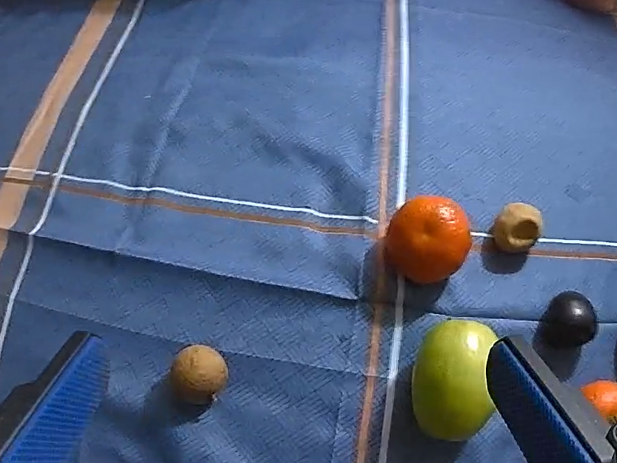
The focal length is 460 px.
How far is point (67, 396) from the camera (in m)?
0.085
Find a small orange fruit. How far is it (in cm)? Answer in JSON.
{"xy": [427, 236], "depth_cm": 18.7}
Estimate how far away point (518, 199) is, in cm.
22.3
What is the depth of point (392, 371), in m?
0.187
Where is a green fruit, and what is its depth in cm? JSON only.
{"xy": [452, 404], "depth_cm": 15.1}
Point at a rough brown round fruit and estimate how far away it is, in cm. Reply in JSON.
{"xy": [197, 370], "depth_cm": 17.0}
